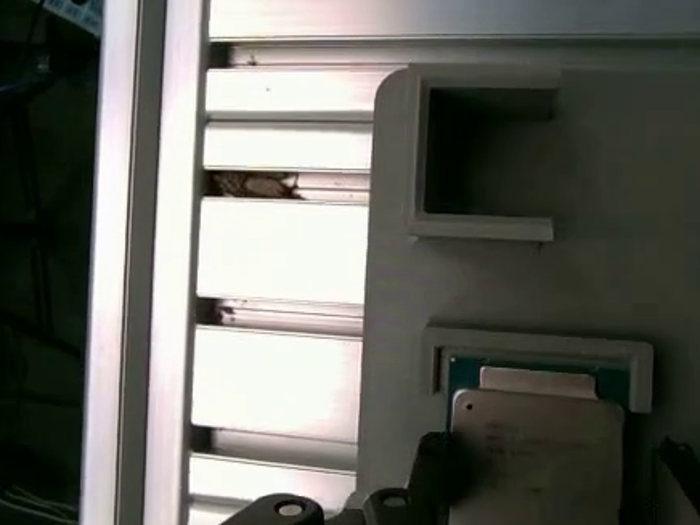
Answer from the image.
What distance separates the cpu seen at x=537, y=472 from the camera? I need it in millimeters. Answer: 153
Find the distance between the surface at x=366, y=233 and the camera. I need it in millimeters. Answer: 184
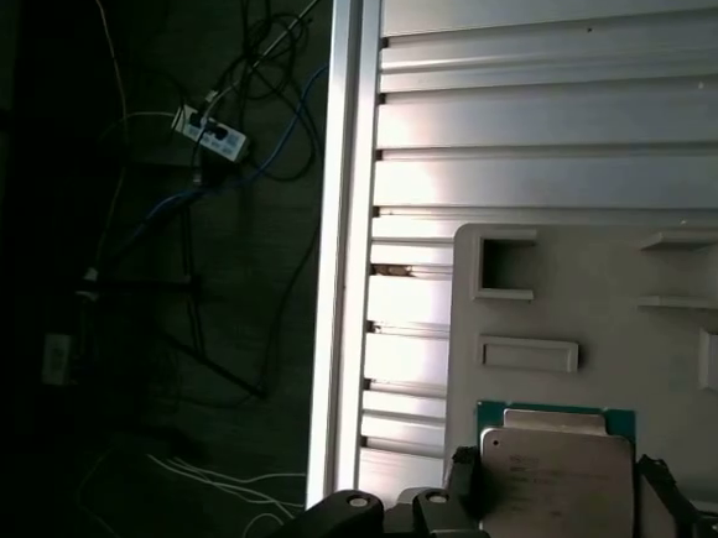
What distance separates the cpu seen at x=560, y=491 from the camera? I need it in millimeters. Answer: 144
Find the distance between the surface at x=389, y=365 and the camera. I need it in millimeters. Answer: 321
